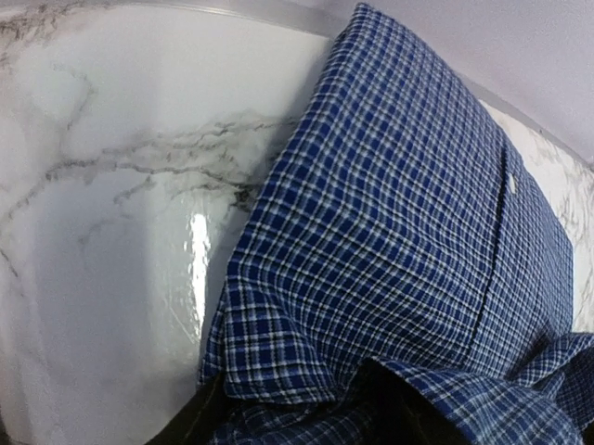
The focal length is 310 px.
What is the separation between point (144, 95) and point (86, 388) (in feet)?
0.35

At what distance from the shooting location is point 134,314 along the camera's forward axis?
91mm

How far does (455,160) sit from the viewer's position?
0.14 m

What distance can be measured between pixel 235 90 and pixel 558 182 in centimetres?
37.1

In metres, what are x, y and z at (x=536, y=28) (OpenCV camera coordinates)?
(0.158, -0.135, 0.140)

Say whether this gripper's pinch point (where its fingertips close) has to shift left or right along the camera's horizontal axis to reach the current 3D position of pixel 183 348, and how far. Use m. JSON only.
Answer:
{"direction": "left", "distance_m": 0.042}

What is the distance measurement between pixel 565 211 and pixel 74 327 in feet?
1.48

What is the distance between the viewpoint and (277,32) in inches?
4.97

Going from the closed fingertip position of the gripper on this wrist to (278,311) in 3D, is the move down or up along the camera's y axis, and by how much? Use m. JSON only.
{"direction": "up", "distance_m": 0.027}

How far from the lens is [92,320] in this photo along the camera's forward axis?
0.08 meters

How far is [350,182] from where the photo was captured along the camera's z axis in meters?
0.11

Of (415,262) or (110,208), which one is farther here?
(415,262)

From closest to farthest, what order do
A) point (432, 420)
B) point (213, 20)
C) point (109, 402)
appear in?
point (432, 420) → point (109, 402) → point (213, 20)

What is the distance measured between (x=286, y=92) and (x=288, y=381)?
11.1 cm

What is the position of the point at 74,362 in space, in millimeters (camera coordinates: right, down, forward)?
(-77, 45, 79)

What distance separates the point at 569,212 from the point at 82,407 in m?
0.48

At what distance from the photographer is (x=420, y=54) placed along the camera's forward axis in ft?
0.45

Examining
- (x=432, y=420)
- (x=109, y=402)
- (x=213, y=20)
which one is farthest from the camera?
(x=213, y=20)

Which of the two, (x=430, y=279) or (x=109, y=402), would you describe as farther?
(x=430, y=279)

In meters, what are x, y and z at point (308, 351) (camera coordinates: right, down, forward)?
(0.002, 0.038, 0.092)

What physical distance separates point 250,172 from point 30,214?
0.08 m

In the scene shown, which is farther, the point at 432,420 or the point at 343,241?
the point at 343,241

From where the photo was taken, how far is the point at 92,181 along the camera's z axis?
8.9 cm

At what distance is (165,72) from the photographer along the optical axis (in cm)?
10.2

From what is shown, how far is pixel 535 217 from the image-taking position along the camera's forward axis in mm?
172

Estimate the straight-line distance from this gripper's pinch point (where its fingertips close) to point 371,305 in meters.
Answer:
0.04

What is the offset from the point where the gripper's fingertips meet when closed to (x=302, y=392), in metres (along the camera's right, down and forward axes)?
(-0.001, -0.005, -0.009)
